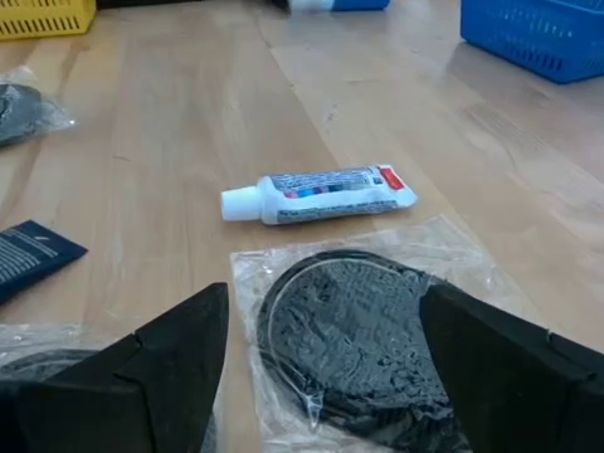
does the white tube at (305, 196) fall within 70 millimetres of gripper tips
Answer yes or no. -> no
